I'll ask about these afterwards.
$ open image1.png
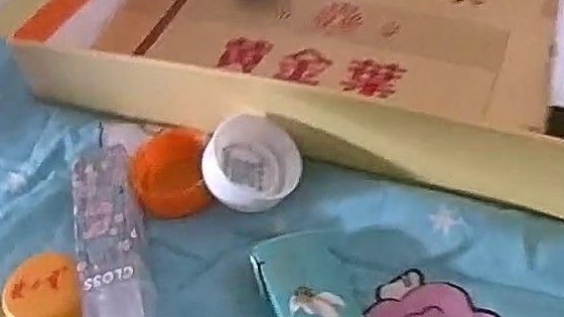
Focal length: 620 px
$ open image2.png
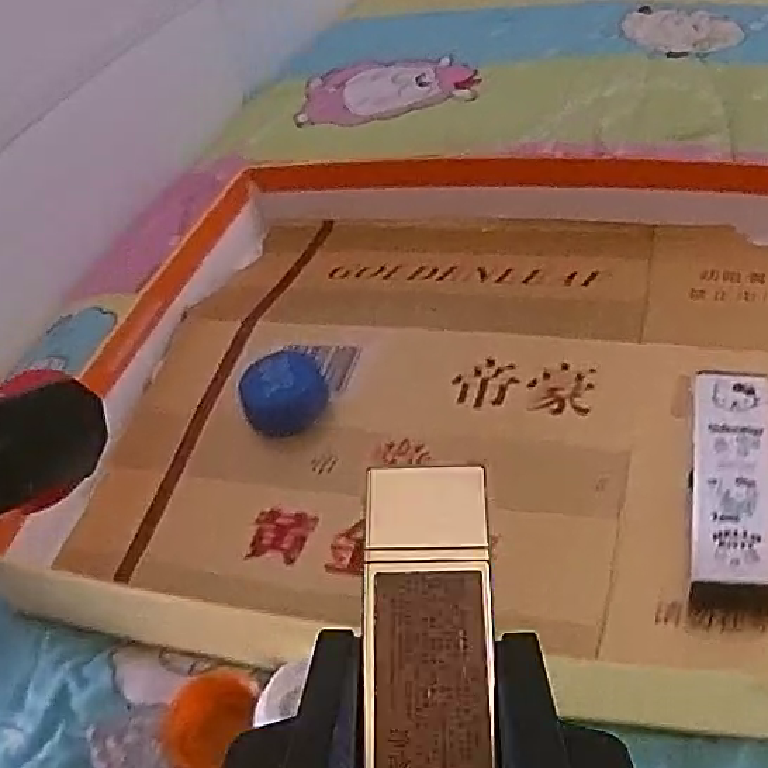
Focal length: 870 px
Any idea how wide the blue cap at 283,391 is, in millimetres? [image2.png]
~31 mm
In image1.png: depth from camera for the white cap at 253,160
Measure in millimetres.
~194 mm
